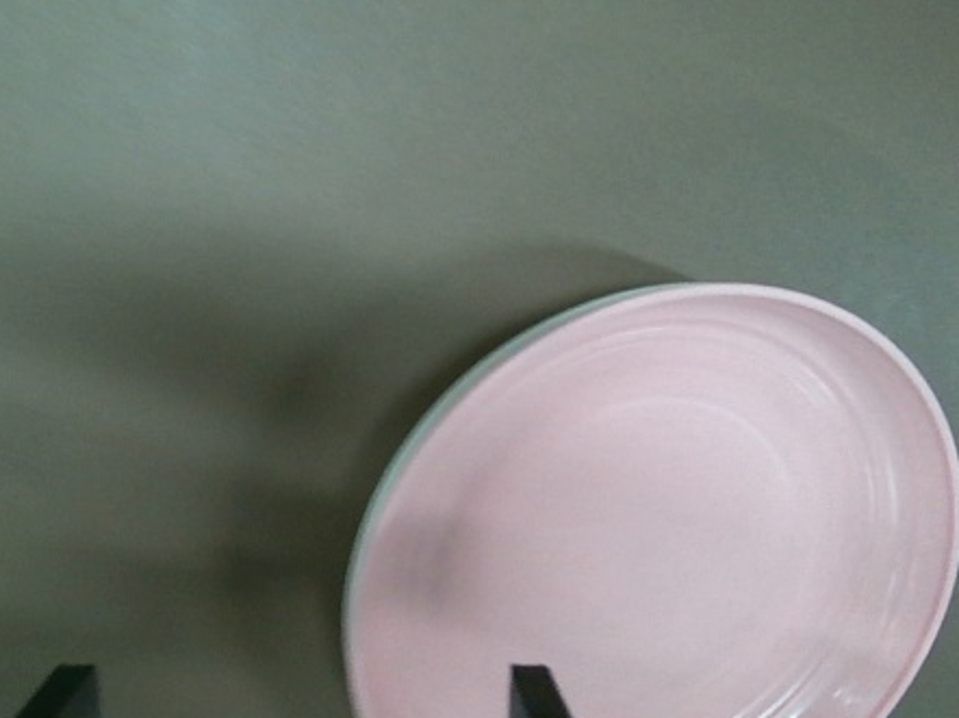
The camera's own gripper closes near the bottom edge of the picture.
Operator: What do the fingertips have to move, sideways, up/down and forward/back, to reach the pink plate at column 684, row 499?
Robot: right: 11.5 cm, up: 1.4 cm, forward: 10.6 cm
